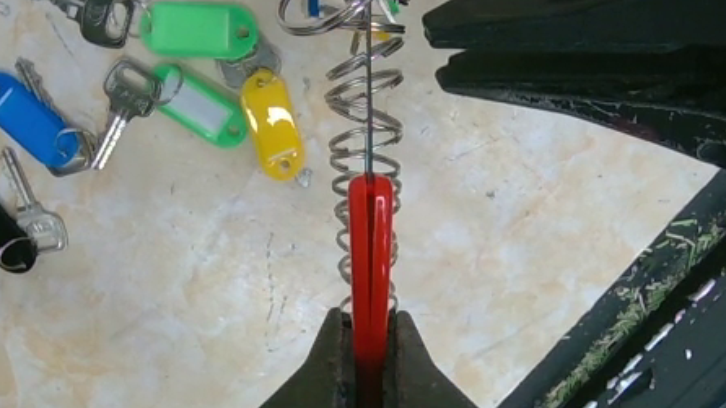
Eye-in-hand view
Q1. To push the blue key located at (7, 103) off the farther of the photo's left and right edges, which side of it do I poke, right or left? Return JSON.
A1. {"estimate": "left"}

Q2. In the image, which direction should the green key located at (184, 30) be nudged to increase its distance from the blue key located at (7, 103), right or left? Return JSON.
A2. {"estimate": "right"}

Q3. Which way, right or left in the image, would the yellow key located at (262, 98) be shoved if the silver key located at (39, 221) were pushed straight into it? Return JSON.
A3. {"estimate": "right"}

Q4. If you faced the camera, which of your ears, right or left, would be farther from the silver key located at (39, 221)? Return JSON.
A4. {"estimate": "left"}

